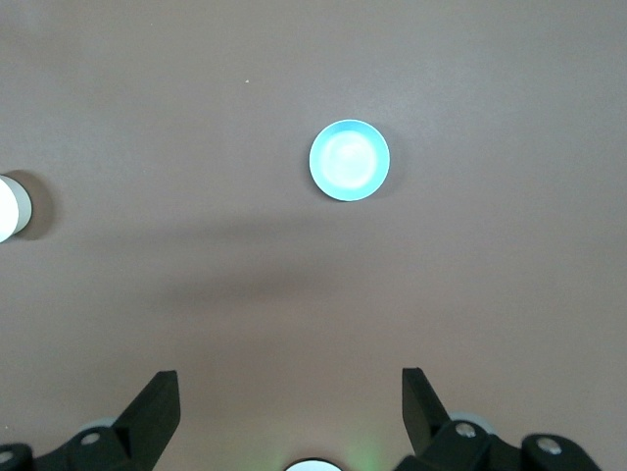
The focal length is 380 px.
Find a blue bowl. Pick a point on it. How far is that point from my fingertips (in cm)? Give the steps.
Where the fingertips would meet: pixel (291, 375), depth ≈ 16.4 cm
Blue bowl: pixel (350, 161), depth ≈ 60.6 cm
Forward = object depth − fingertip depth = 60.6 − 16.4 = 44.2 cm
Right of the fingertips ≈ 6.5 cm
Down from the fingertips ≈ -18.0 cm
Straight-line distance = √(forward² + right² + down²) = √(44.2² + 6.5² + (-18.0)²) = 48.2 cm
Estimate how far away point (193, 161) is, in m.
0.617
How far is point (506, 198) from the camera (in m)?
0.608
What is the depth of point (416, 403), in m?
0.125
